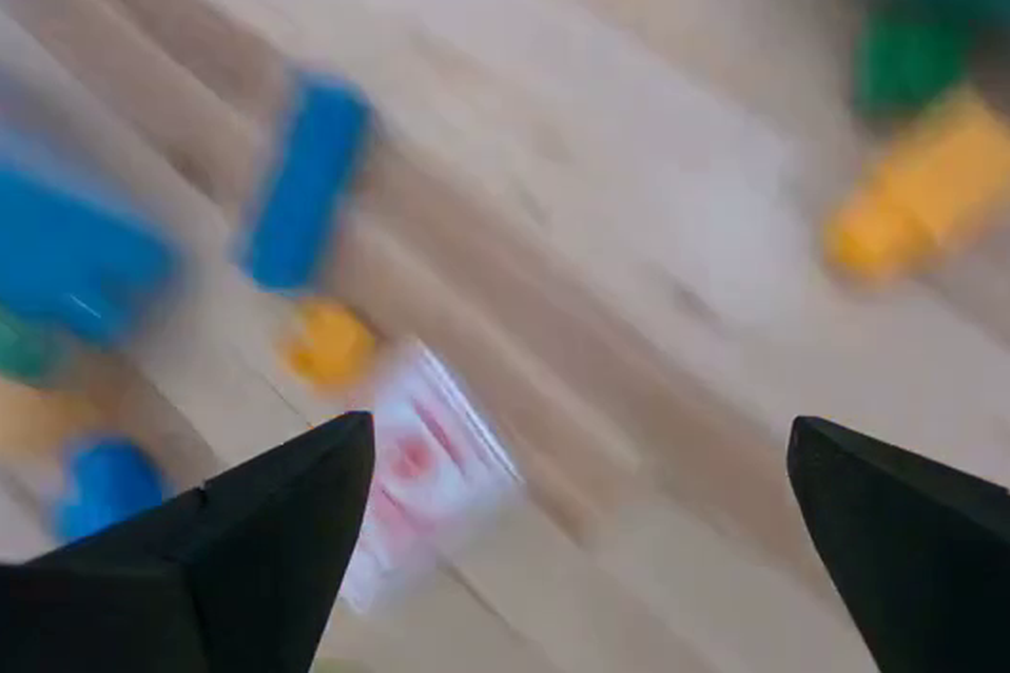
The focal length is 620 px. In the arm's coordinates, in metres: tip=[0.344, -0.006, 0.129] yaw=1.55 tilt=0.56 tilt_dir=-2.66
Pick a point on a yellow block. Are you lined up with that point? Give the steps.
Yellow block: at (925, 179)
Going straight down, the gripper lands at: (657, 424)
Offset right in the image ≈ 0.089 m
Offset up in the image ≈ 0.079 m
Image right, in the arm's axes = (cos(yaw), sin(yaw)) = (cos(1.55), sin(1.55)) = (0.021, 1.000)
Image up, in the arm's axes = (-sin(yaw), cos(yaw)) = (-1.000, 0.021)
Move = offset right × image right + offset up × image up = 0.089 × (0.021, 1.000) + 0.079 × (-1.000, 0.021) = (-0.077, 0.091) m
Goal = tip + move = (0.344, -0.006) + (-0.077, 0.091) = (0.267, 0.085) m
Length of the move = √((-0.077)² + 0.091²) = 0.119 m
Lined up (within 0.02 m)? 0.119 ≥ 0.02, so no
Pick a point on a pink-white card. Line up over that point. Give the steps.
Pink-white card: at (425, 462)
Going straight down, the gripper lands at: (657, 424)
Offset right in the image ≈ -0.089 m
Offset up in the image ≈ -0.016 m
Image right, in the arm's axes = (cos(yaw), sin(yaw)) = (cos(1.55), sin(1.55)) = (0.021, 1.000)
Image up, in the arm's axes = (-sin(yaw), cos(yaw)) = (-1.000, 0.021)
Move = offset right × image right + offset up × image up = -0.089 × (0.021, 1.000) + (-0.016) × (-1.000, 0.021) = (0.014, -0.089) m
Goal = tip + move = (0.344, -0.006) + (0.014, -0.089) = (0.358, -0.095) m
Length of the move = √(0.014² + (-0.089)²) = 0.090 m
Lined up already (within 0.02 m)? 0.090 ≥ 0.02, so no
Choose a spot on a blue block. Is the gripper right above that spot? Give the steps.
Blue block: at (307, 179)
Going straight down, the gripper lands at: (657, 424)
Offset right in the image ≈ -0.153 m
Offset up in the image ≈ 0.109 m
Image right, in the arm's axes = (cos(yaw), sin(yaw)) = (cos(1.55), sin(1.55)) = (0.021, 1.000)
Image up, in the arm's axes = (-sin(yaw), cos(yaw)) = (-1.000, 0.021)
Move = offset right × image right + offset up × image up = -0.153 × (0.021, 1.000) + 0.109 × (-1.000, 0.021) = (-0.112, -0.151) m
Goal = tip + move = (0.344, -0.006) + (-0.112, -0.151) = (0.232, -0.157) m
Length of the move = √((-0.112)² + (-0.151)²) = 0.188 m
Lined up (within 0.02 m)? 0.188 ≥ 0.02, so no
